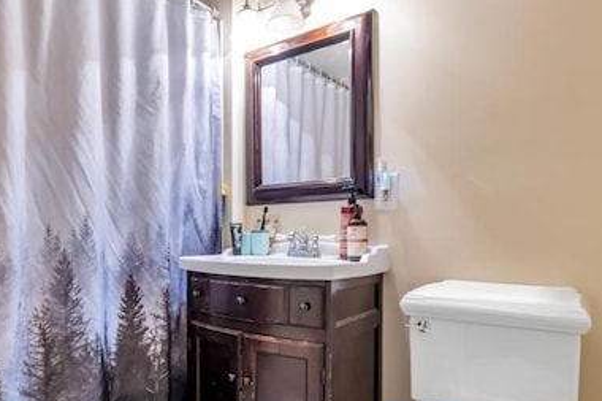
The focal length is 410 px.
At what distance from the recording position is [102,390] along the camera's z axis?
4.25 ft

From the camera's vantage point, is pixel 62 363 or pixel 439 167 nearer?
pixel 62 363

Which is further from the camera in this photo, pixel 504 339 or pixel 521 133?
pixel 521 133

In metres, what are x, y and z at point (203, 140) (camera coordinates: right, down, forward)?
(-0.45, -0.26, 1.80)

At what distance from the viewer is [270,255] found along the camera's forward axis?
5.71 feet

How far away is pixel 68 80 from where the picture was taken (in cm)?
128

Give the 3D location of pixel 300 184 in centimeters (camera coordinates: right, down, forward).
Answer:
(-2, -6, 178)

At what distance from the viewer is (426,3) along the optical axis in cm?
159

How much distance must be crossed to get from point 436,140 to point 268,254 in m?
0.77

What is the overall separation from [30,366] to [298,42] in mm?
1584

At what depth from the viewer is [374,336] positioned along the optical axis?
1.51 metres

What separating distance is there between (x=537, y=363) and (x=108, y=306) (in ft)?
4.21

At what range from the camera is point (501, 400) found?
3.74 feet

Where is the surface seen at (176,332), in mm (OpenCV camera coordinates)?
(-513, 539, 1589)

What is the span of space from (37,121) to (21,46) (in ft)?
0.72

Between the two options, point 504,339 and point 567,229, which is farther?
point 567,229

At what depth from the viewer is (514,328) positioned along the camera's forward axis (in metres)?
1.13

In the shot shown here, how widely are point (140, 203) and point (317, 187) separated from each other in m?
0.72

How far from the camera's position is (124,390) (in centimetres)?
138

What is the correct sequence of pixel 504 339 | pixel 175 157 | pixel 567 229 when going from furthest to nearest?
pixel 175 157 → pixel 567 229 → pixel 504 339

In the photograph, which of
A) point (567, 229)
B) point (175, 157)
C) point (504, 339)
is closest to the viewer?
point (504, 339)

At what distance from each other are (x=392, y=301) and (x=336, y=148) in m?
0.63

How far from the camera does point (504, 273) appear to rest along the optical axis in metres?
1.40
